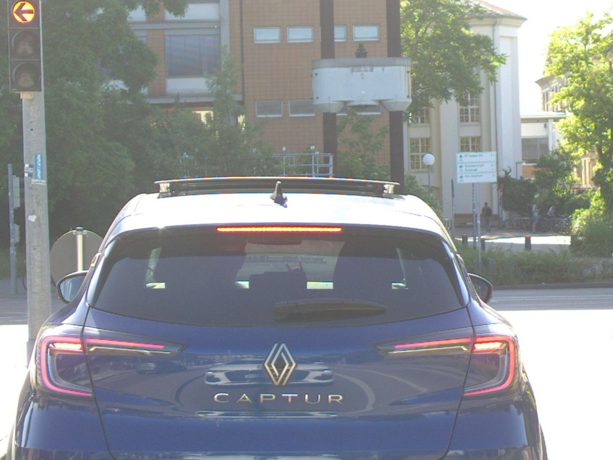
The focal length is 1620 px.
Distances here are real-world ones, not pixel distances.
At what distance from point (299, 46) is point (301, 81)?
5.68ft

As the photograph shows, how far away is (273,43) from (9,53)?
27.5 m

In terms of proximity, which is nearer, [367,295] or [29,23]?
[367,295]

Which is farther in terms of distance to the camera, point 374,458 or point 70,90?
point 70,90

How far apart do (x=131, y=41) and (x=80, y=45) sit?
195cm

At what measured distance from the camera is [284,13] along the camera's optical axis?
79.4m

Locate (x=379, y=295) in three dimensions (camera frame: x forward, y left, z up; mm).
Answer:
(4941, -224, -199)

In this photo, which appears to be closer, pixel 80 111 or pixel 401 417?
pixel 401 417

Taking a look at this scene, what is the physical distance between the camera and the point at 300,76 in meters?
79.5

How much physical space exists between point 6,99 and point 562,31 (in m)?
34.1

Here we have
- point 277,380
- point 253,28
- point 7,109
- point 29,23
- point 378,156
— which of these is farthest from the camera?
point 253,28

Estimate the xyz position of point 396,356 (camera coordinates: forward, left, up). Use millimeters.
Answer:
(4940, -277, -386)

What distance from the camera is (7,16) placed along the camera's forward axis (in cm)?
5170

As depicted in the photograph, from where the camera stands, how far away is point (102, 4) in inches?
2173

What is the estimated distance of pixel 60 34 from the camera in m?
54.5

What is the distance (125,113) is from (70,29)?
31.0 ft

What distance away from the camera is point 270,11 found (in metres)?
79.5

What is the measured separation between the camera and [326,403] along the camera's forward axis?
16.0ft

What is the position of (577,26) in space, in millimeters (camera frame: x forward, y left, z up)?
(77766, -13111, 9766)

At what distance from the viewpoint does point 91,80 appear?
54.0 m

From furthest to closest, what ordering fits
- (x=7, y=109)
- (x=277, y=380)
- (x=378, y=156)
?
(x=378, y=156)
(x=7, y=109)
(x=277, y=380)

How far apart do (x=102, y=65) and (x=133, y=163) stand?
3388 mm

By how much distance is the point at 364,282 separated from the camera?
4.89 m
